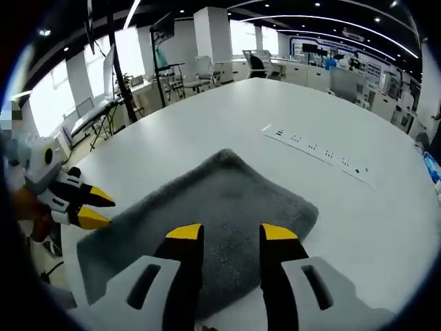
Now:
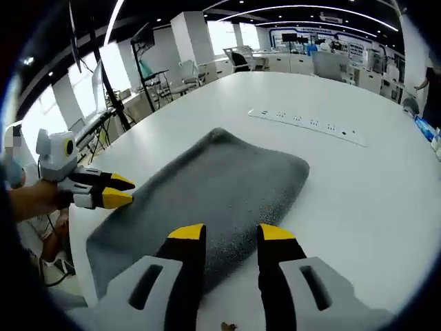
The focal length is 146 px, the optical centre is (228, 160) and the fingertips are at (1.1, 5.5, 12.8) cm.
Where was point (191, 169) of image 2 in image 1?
[194, 194]
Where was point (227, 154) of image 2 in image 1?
[235, 183]
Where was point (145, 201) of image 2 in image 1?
[138, 219]
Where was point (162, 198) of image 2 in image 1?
[158, 219]
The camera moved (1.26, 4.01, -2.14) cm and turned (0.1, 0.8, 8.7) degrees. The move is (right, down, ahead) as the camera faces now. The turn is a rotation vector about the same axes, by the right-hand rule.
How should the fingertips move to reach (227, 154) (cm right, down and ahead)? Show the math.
Same point in image 1: (235, 183)
Lens distortion: small
Without the rotation = (235, 183) rotated by (-0.1, -0.8, -8.7) degrees = (236, 182)
Parallax in y = 182 - 154 = 28 px
Pixels from centre = 182 - 160 = 22 px
Depth = (focal length * move down - pixels from centre * move ahead) / parallax = (146 * 4.01 - 22 * (-2.14)) / 28 = (585.46 - (-47.08)) / 28 = 632.54 / 28 = 22.6 cm
Right of the camera = (x - centre x) * depth / focal length = (227 - 228) * 22.6 / 146 = -0.2 cm
Down from the camera = (y - centre y) * depth / focal length = (154 - 160) * 22.6 / 146 = -0.9 cm
Offset = (right, down, depth) - fingertips = (-0.2, -0.9, 22.6) - (1.1, 5.5, 12.8) = (-1.3, -6.4, 9.8) cm
Between the fingers? no
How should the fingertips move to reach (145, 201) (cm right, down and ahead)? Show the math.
Same point in image 1: (138, 219)
Lens distortion: too large to triangulate
Depth: about 17.3 cm
Right of the camera: about -11.6 cm
Down from the camera: about 5.8 cm
Offset = (right, down, depth) - fingertips = (-11.6, 5.8, 17.3) - (1.1, 5.5, 12.8) = (-12.7, 0.3, 4.5) cm
Between the fingers? no
